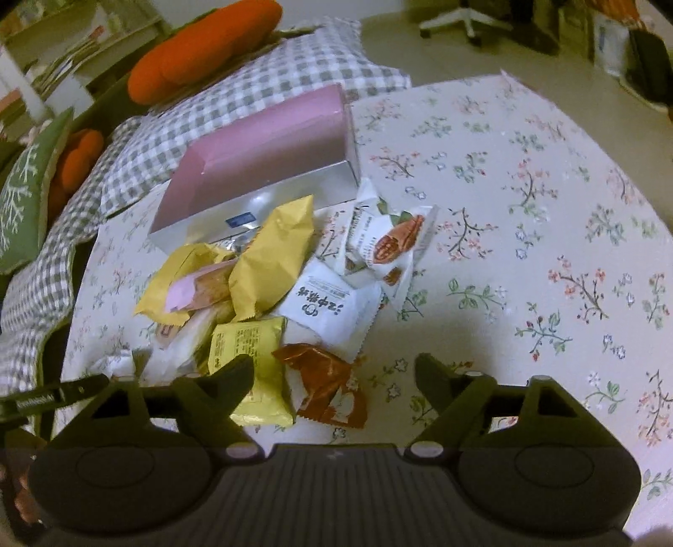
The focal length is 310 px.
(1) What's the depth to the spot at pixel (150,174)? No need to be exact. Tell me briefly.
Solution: Measured from the camera, the spot at pixel (150,174) is 0.46 m away.
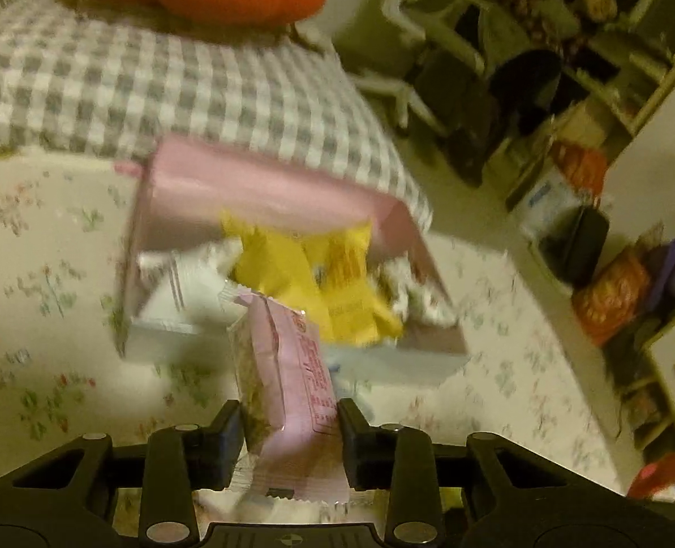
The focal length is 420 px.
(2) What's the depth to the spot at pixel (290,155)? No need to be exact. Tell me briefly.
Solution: Measured from the camera, the spot at pixel (290,155) is 0.40 m away.
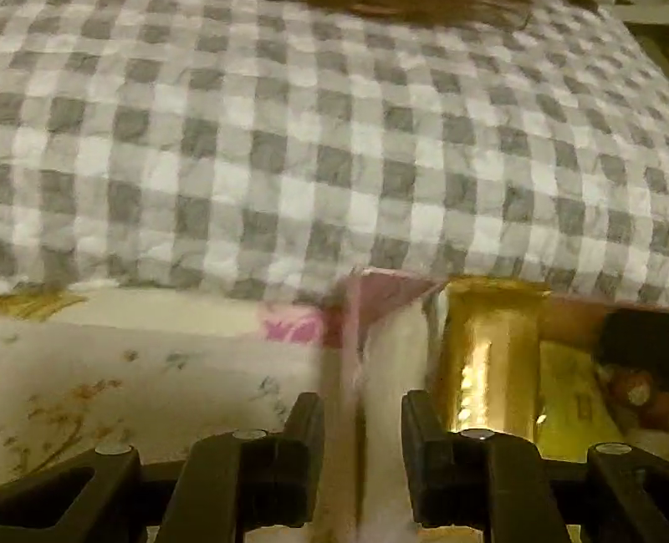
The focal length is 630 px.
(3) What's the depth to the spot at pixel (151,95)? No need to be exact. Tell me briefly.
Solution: Measured from the camera, the spot at pixel (151,95) is 0.26 m away.
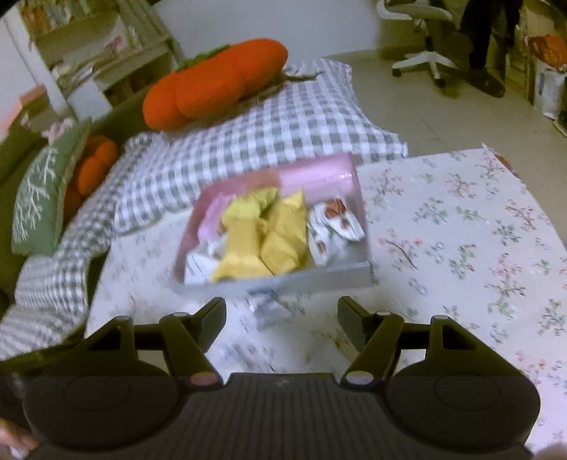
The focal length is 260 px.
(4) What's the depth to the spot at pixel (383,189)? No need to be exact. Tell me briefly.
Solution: Measured from the camera, the spot at pixel (383,189) is 0.35 m away.
